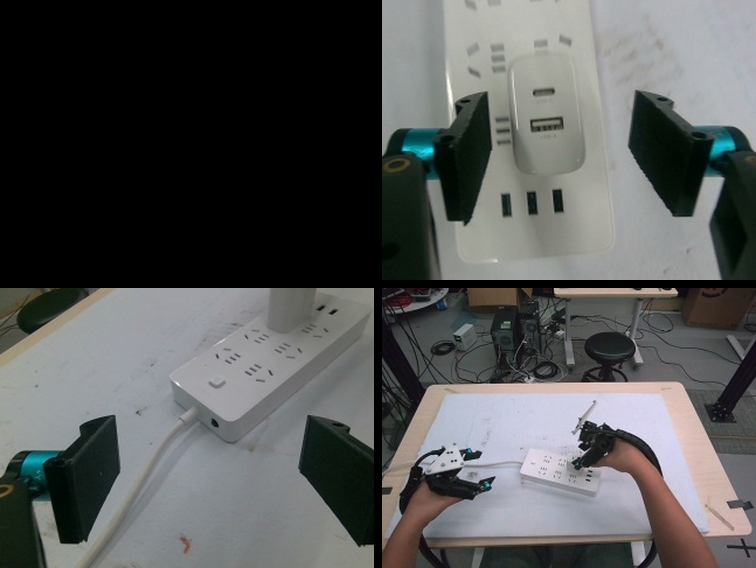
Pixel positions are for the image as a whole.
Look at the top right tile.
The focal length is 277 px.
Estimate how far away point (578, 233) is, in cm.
14.5
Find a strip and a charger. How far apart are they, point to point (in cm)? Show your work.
Strip: pixel (524, 228), depth ~ 14.7 cm
Charger: pixel (547, 114), depth ~ 15.4 cm
Offset across the image ~ 6.2 cm
Depth offset = 15.4 - 14.7 = 0.7 cm
Distance = sqrt(offset across the image**2 + depth offset**2) = sqrt(6.2**2 + 0.7**2) = 6.2 cm
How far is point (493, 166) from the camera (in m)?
0.151
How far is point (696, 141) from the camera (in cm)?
7.5
